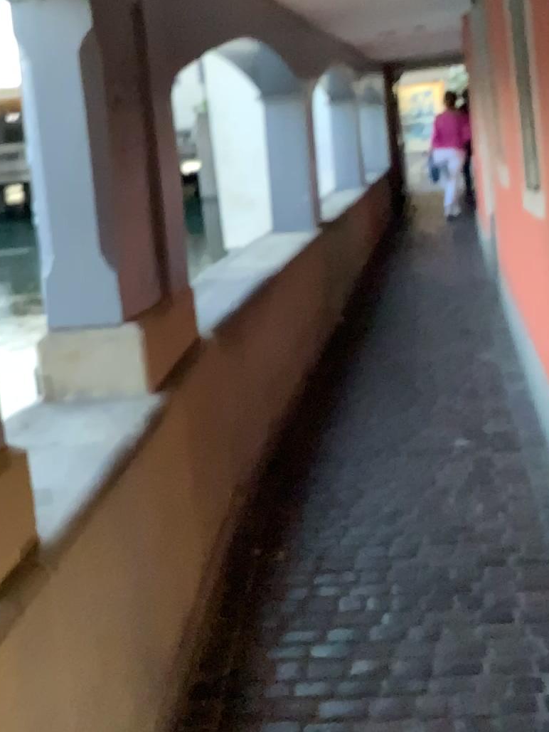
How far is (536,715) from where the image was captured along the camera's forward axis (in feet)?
8.69

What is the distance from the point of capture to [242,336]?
460 cm

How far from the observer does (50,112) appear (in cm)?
291

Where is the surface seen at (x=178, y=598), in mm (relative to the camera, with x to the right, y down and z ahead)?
(-252, 608, 3065)

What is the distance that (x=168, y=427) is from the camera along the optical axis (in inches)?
123

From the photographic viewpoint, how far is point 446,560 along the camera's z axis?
11.7 ft

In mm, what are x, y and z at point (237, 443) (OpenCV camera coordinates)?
(-136, 283, 4256)

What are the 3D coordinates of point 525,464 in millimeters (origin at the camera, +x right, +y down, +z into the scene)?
(929, 362, 4368)

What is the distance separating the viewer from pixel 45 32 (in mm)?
2854

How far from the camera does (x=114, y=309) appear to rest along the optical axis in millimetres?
3183

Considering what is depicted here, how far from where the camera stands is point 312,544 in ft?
12.6

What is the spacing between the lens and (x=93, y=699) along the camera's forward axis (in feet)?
7.17
